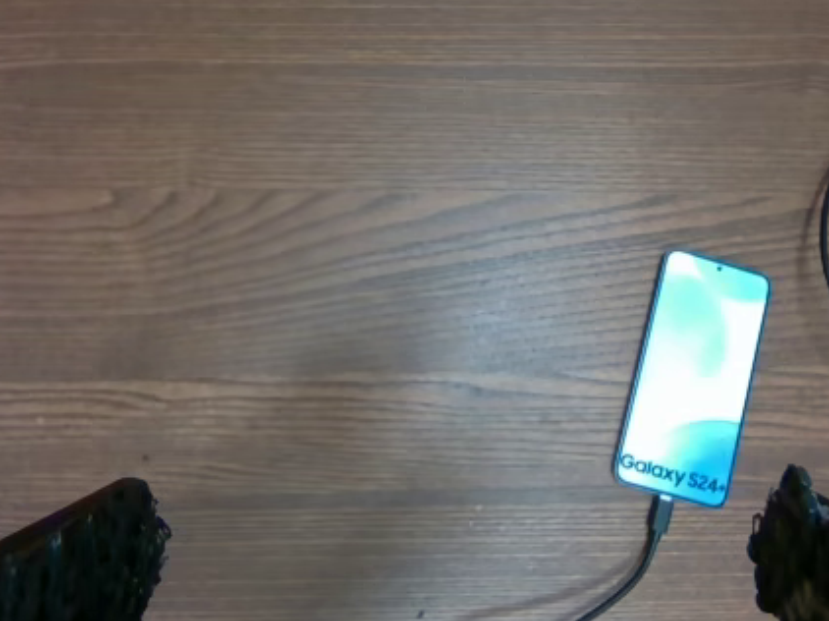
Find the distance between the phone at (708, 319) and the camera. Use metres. It's about 0.423 metres away.
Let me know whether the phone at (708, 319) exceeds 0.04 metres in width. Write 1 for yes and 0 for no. 1
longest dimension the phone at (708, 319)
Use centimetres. I make the phone at (708, 319) about 15.6 centimetres.
